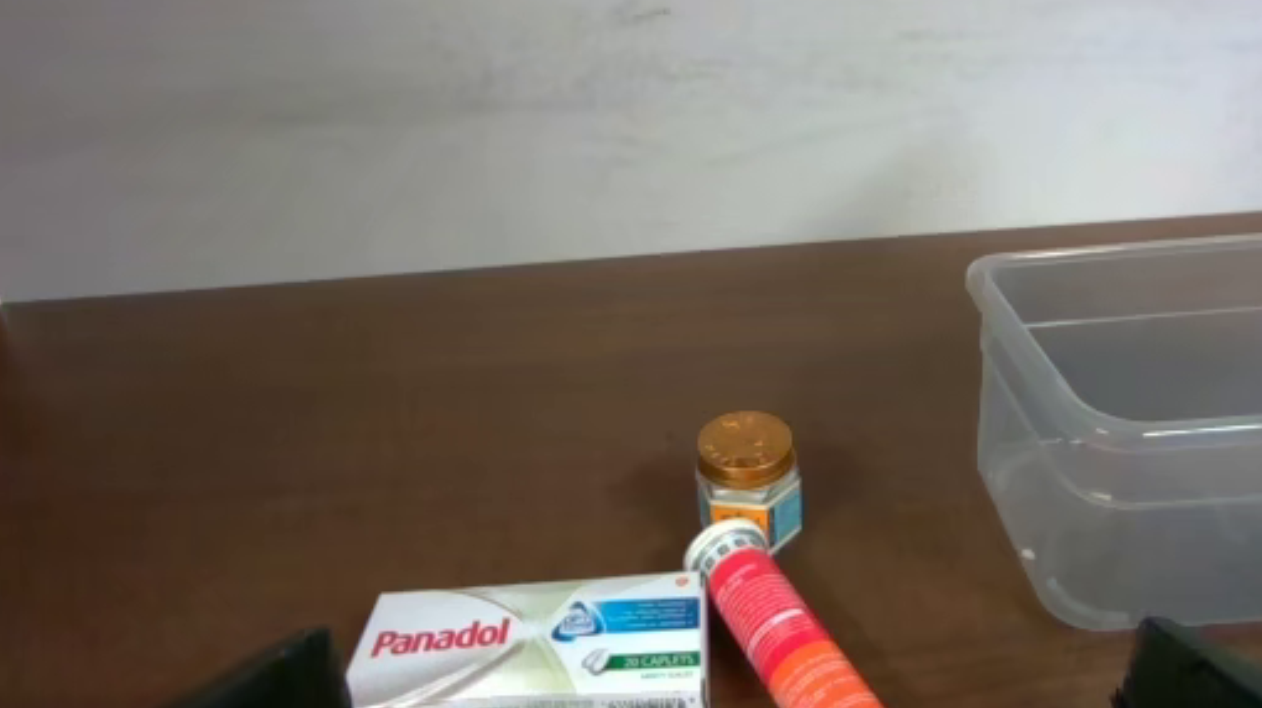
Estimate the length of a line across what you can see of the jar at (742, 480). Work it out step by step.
Physical span ≈ 4.0 cm
Edges: (699, 480), (798, 480)
Span in pixels = 798 - 699 = 99 px
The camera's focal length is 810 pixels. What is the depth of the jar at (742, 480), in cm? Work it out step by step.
Distance from the camera = focal length × physical span / span in pixels = 810 × 4.0 / 99 = 32.7 cm
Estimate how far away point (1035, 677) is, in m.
0.281
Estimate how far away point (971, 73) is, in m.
0.565
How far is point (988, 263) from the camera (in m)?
0.339
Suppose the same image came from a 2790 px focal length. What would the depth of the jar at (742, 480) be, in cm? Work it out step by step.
Distance from the camera = focal length × physical span / span in pixels = 2790 × 4.0 / 99 = 112.7 cm
